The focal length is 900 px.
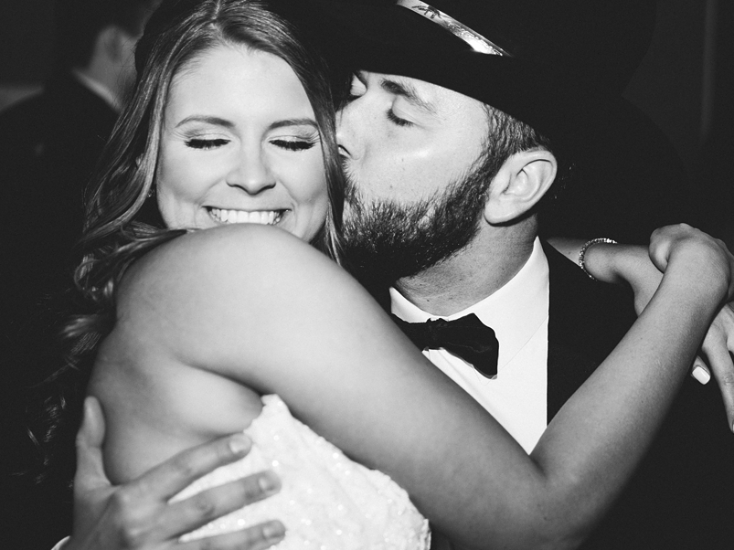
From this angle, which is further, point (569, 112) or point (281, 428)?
point (569, 112)

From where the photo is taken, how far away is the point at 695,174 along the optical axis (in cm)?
612

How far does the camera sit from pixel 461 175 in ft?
6.10

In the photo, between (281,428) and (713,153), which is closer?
(281,428)

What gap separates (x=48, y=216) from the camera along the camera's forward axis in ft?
9.97

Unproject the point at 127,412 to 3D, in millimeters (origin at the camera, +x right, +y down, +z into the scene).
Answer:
(-376, 216, 1422)

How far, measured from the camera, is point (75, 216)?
2.95 meters

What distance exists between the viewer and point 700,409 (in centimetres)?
183

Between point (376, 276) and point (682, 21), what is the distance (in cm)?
509

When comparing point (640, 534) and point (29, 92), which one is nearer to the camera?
point (640, 534)

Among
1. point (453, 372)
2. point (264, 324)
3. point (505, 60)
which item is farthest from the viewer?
point (453, 372)

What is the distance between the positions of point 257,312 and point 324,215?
20.9 inches

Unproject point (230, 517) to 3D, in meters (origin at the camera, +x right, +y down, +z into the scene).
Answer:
(-0.21, 0.37, 1.38)

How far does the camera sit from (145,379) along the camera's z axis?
1375 millimetres

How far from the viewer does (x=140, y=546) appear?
4.43 feet

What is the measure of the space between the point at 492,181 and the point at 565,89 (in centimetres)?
26

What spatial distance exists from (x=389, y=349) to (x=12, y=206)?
7.15 ft

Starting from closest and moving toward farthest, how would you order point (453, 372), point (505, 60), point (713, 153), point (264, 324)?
point (264, 324), point (505, 60), point (453, 372), point (713, 153)

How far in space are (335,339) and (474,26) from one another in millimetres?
775

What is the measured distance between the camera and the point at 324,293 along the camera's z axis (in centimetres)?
133

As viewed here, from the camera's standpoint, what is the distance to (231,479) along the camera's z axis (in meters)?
1.36

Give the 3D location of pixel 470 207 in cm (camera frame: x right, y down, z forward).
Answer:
(22, -14, 189)

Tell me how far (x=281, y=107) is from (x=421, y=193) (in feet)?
1.17
